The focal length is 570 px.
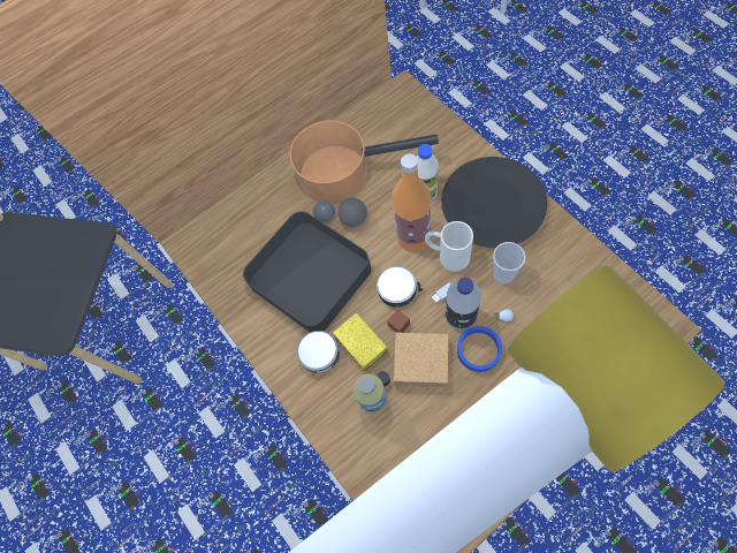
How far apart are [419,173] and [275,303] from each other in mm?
412

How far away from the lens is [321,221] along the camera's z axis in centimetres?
130.4

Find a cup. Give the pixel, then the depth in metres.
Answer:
(508,260), 1.213 metres

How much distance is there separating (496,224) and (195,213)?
76.7 cm

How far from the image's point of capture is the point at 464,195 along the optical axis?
1.311 metres

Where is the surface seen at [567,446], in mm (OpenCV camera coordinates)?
(118, 101, 331)

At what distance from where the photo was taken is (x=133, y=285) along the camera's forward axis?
227.8cm

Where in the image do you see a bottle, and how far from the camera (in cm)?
[462, 304], 107.0 cm

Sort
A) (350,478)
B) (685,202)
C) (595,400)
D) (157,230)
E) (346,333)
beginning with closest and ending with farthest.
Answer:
1. (595,400)
2. (350,478)
3. (346,333)
4. (157,230)
5. (685,202)

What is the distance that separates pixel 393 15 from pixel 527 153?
3.237 ft

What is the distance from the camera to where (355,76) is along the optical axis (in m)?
1.499

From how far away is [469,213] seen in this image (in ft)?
4.237

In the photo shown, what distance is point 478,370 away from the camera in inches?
44.90

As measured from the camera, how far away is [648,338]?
31.5 centimetres

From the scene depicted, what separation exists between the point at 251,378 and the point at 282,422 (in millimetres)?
201

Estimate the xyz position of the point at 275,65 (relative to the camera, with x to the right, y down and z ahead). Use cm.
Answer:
(-20.8, -47.7, 129.2)

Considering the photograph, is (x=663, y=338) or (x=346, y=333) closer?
(x=663, y=338)

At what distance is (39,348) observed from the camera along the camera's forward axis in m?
1.705

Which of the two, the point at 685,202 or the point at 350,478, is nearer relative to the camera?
the point at 350,478
